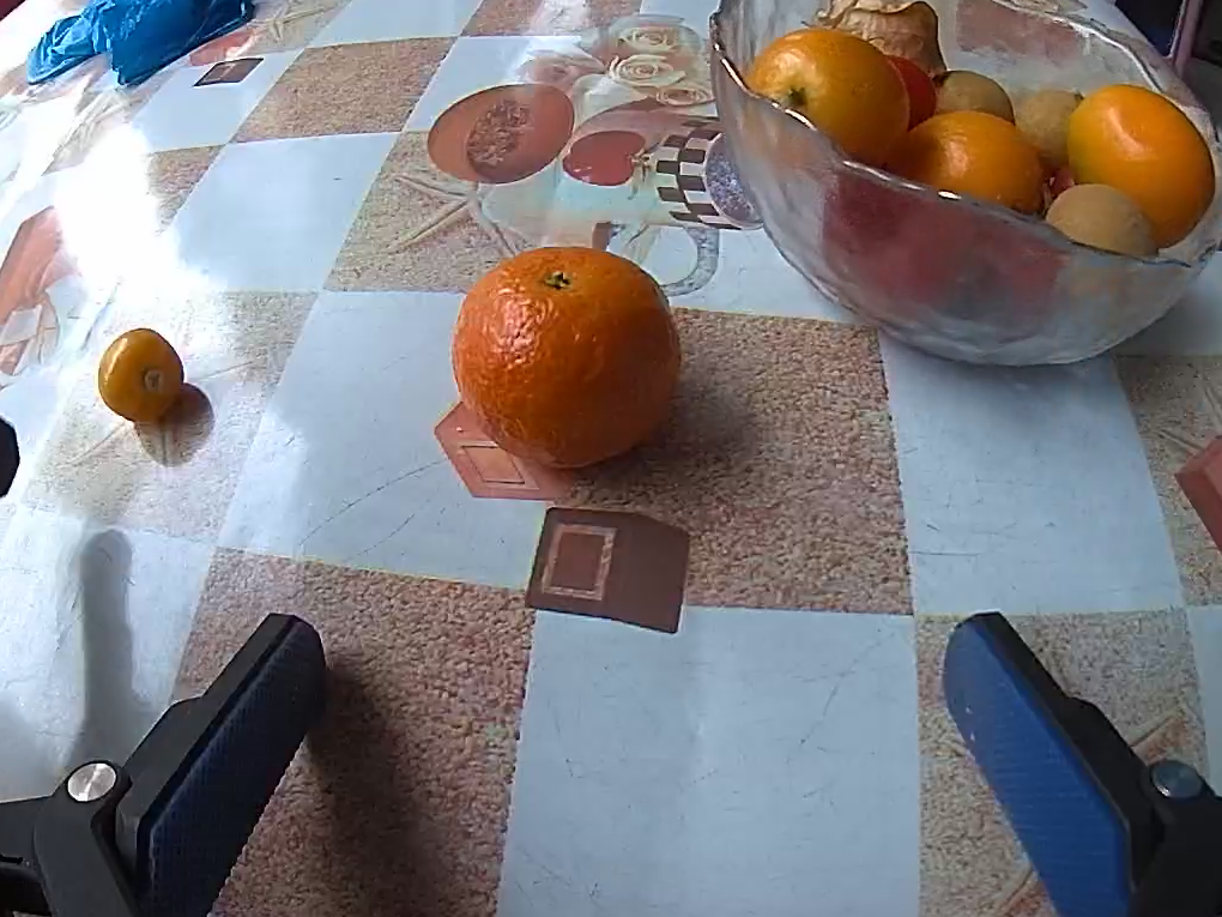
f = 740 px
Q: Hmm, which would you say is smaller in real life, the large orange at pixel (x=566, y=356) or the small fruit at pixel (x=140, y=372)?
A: The small fruit.
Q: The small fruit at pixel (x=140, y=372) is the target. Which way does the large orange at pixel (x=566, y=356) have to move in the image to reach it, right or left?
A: Left.
